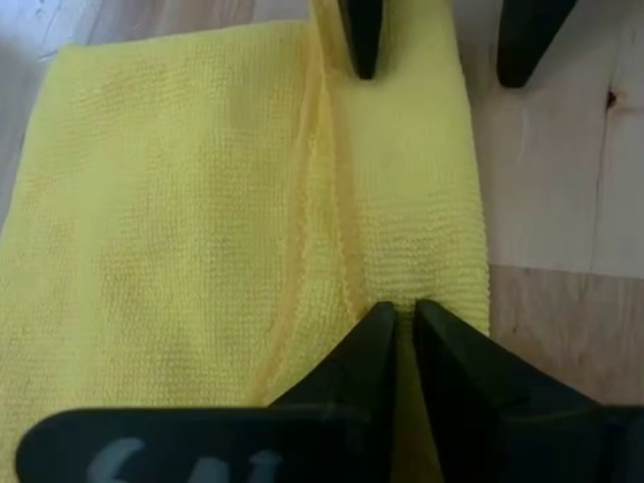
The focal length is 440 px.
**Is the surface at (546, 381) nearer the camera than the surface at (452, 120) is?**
yes

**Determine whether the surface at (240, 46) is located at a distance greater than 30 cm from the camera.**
no

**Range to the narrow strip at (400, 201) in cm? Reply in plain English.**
11 cm.

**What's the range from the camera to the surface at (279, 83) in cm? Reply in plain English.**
Around 13 cm.

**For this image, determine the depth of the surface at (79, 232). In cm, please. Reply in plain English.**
14 cm, roughly.

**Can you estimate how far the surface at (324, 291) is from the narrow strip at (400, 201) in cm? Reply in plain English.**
Just about 3 cm.

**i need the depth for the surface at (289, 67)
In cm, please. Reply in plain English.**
13 cm.

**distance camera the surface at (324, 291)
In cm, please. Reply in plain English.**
That's 11 cm.

